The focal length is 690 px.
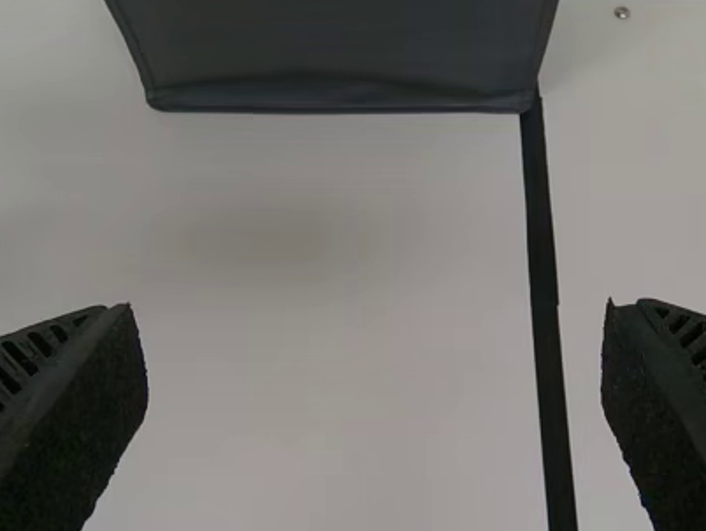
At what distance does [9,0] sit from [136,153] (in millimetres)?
198

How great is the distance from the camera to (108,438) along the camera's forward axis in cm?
10.6

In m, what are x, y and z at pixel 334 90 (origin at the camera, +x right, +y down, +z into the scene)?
(-0.013, -0.130, 0.519)

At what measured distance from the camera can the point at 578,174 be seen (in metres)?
0.505

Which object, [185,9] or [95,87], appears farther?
[95,87]

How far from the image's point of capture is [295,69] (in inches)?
19.62

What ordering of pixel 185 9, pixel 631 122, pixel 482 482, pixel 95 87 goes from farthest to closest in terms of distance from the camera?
pixel 95 87 > pixel 631 122 > pixel 185 9 > pixel 482 482

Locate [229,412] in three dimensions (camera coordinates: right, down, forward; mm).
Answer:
(-77, 92, 440)

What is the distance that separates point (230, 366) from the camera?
45.4 centimetres

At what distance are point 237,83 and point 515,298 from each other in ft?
0.838

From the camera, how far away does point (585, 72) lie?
0.547 metres

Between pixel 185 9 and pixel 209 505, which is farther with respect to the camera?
pixel 185 9

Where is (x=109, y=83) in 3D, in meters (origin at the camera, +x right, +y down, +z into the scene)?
(-0.188, -0.141, 0.559)

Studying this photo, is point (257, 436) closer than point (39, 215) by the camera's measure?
Yes

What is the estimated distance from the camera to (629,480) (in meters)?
0.408

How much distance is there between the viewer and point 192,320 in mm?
468

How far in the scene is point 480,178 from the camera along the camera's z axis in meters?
0.507

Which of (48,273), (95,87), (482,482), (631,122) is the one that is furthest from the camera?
(95,87)

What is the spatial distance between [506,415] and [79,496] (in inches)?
14.39

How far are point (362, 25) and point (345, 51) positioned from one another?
0.094 feet

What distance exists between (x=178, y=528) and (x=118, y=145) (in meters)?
0.281

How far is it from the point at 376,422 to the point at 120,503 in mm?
159

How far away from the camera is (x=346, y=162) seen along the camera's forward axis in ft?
1.700
